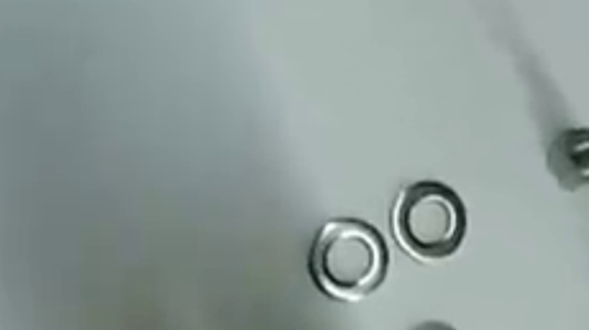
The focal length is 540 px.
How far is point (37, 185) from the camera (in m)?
0.124
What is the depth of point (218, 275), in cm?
12.3
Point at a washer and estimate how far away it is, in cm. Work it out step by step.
Location: (416, 195)
Endpoints: (430, 180), (430, 259)
Span in pixels = 259 - 180 = 79 px
Real span ≈ 1.9 cm
Distance = focal length * real span / span in pixels = 540 * 1.9 / 79 = 13.0 cm
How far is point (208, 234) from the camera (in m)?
0.124
